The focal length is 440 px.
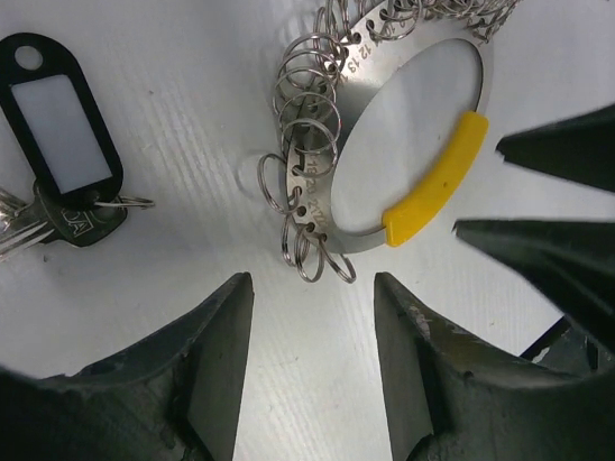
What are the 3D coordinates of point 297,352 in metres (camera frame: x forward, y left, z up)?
(0.188, 0.004, -0.052)

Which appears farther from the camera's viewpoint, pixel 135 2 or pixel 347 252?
pixel 347 252

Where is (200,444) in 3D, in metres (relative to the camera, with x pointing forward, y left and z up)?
(0.083, 0.020, -0.041)

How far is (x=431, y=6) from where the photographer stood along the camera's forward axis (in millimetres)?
182

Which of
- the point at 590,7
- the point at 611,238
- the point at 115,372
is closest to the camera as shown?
the point at 115,372

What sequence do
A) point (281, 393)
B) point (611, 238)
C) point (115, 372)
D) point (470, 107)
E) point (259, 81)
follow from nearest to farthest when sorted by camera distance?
point (115, 372)
point (611, 238)
point (259, 81)
point (281, 393)
point (470, 107)

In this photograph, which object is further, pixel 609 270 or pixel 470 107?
pixel 470 107

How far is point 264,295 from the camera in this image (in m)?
0.172

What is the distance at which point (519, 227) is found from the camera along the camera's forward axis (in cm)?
14.5

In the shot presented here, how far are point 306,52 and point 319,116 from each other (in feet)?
0.076

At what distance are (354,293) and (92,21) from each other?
0.462 ft

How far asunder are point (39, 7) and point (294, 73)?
7.8cm

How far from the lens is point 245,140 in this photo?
0.153 m

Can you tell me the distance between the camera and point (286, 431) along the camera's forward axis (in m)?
0.195

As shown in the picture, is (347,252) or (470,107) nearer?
(347,252)

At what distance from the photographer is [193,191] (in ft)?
0.482

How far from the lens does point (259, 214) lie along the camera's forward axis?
163 mm

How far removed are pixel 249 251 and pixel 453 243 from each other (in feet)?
0.386

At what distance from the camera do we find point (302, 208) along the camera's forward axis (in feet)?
0.562

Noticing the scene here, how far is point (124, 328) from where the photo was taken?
14.5cm

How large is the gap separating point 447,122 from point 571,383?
182 mm

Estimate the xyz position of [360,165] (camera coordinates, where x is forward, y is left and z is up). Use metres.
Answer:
(0.182, -0.022, 0.027)

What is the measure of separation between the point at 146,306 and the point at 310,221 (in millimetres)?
68
